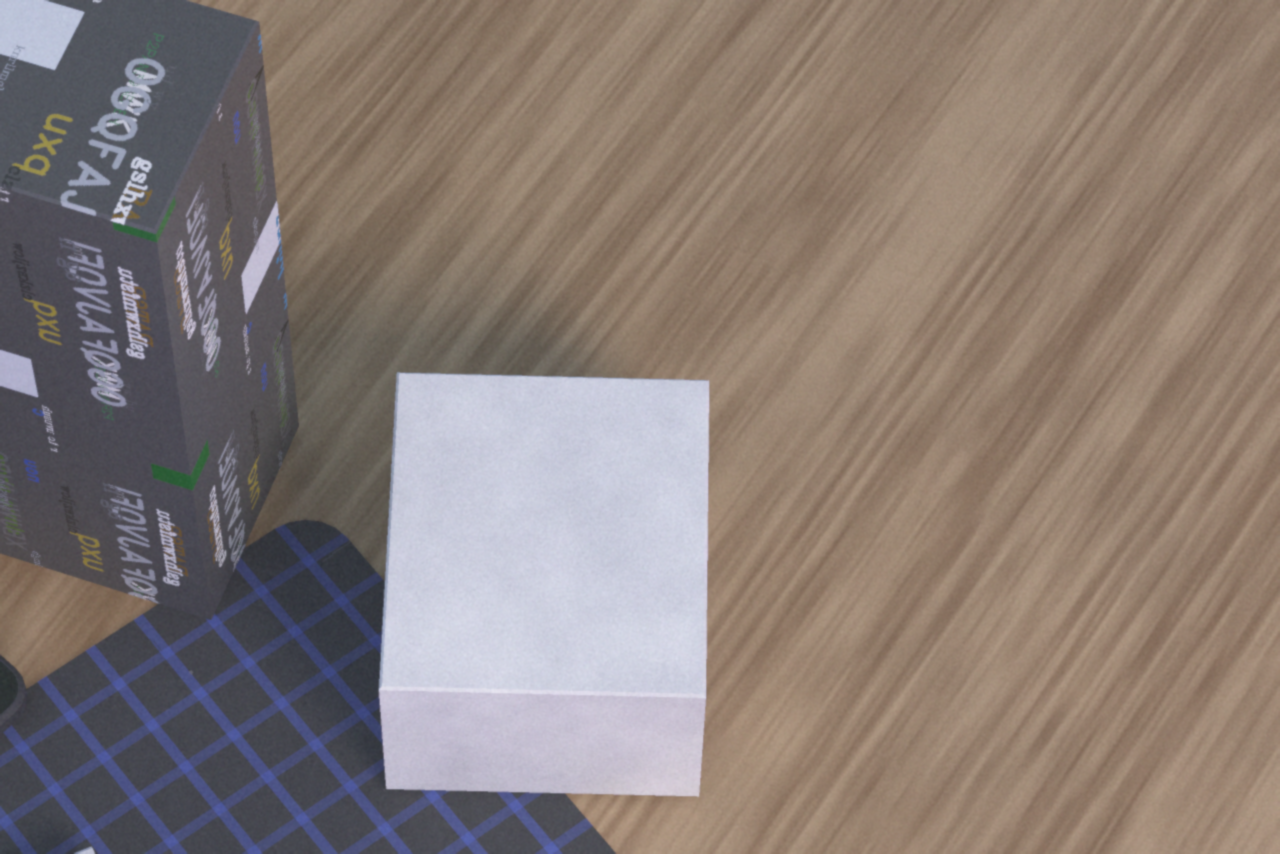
1. The box at (546,585) to the surface at (182,346), how far, in centimeters? Answer in JSON.
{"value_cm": 13.0}
2. The box at (546,585) is how far from the camera, in centimeters? Answer in JSON.
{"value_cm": 118.3}
3. Where along the depth axis is the surface at (752,399), counting from the camera, in centimeters? Answer in JSON.
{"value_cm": 129.1}
4. I need the actual distance from the surface at (248,410) to the surface at (134,225), not the on-screen one. [centimeters] Answer in JSON.
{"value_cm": 15.3}
5. Compute the depth of the surface at (248,410) in camera coordinates. [centimeters] Answer in JSON.
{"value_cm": 121.5}
